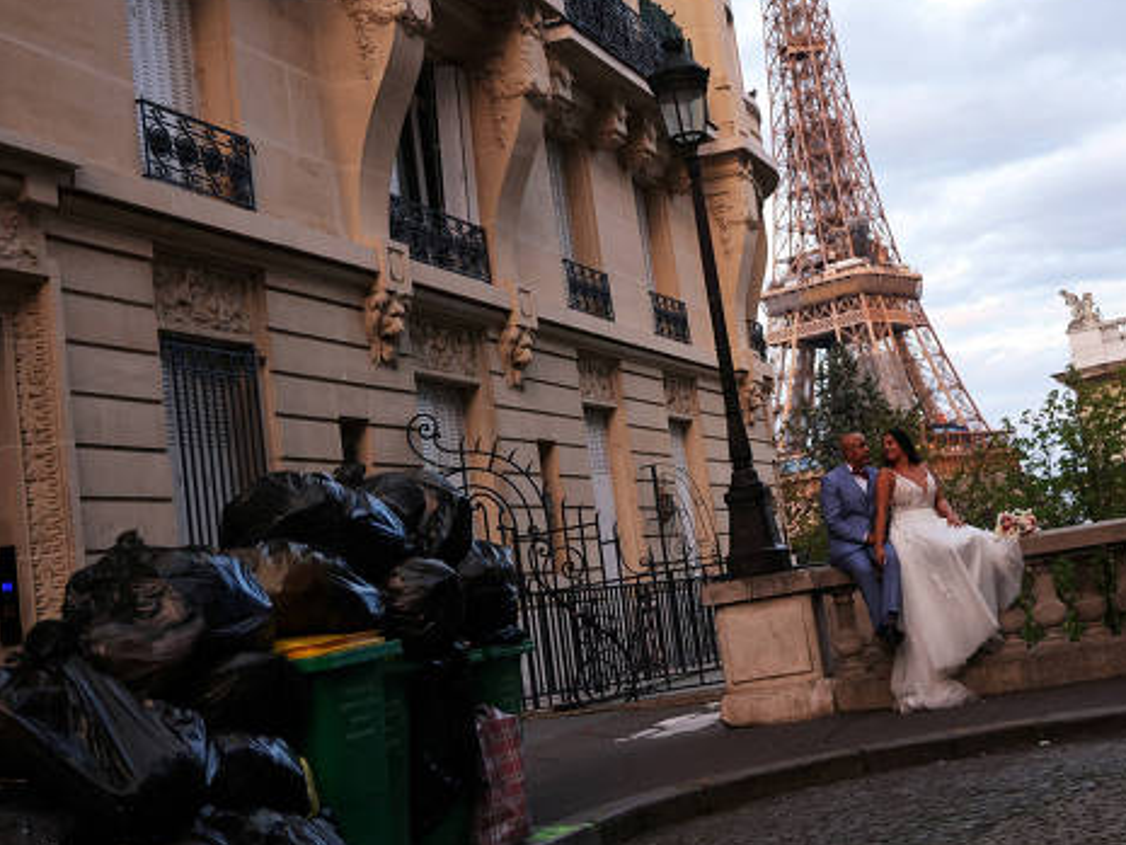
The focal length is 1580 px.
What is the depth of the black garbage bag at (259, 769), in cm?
491.8
